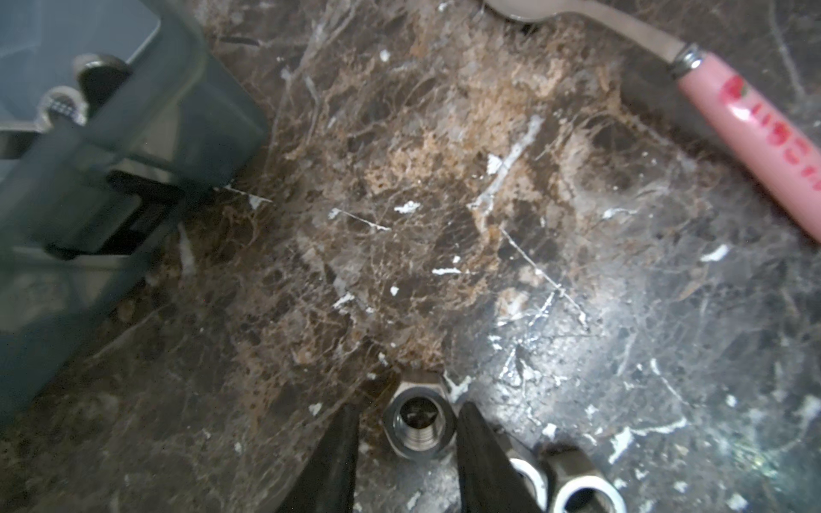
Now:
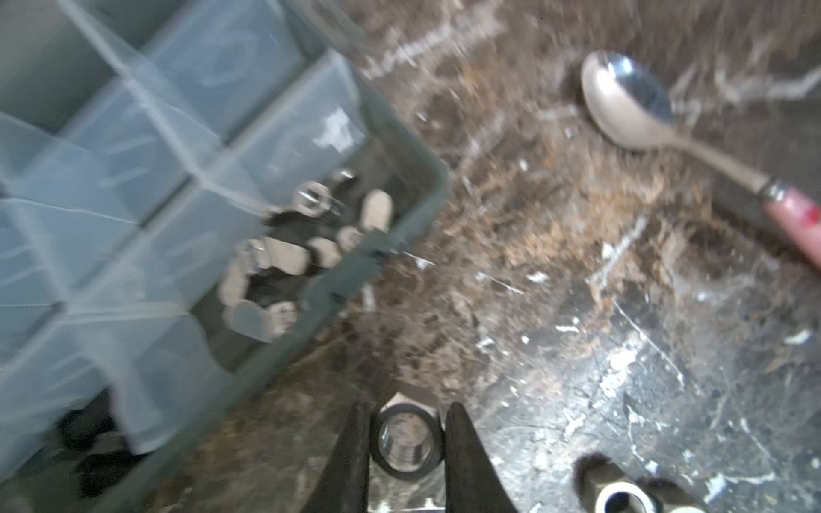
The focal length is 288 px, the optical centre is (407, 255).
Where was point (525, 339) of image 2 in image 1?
[394, 289]
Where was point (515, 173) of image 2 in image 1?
[374, 67]
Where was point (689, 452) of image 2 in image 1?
[593, 407]
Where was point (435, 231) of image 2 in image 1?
[272, 156]
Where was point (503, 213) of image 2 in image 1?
[360, 123]
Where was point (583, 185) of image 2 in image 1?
[461, 78]
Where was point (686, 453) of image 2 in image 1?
[589, 408]
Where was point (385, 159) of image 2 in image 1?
hidden
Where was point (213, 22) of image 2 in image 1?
out of view
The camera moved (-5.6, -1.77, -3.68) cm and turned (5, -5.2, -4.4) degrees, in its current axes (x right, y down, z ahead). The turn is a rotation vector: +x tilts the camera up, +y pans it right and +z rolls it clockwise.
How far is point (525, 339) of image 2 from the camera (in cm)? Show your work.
Match in image 1: (394, 289)
Lens distortion: small
Without the rotation = (394, 289) rotated by (-5, 5.2, 4.4) degrees = (417, 315)
Parallax in x = 417 − 525 = -108 px
Pixels from centre = 417 − 407 = 10 px
Depth = (focal length × move right − pixels from centre × move ahead) / parallax = (288 × (-5.6) − 10 × (-3.68)) / (-108) = (-1612.8 − (-36.8)) / (-108) = -1576 / (-108) = 14.6 cm
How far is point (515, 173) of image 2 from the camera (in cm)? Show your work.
Match in image 1: (374, 67)
Lens distortion: small, but non-square pixels can throw off triangulation
Depth ≈ 15.6 cm
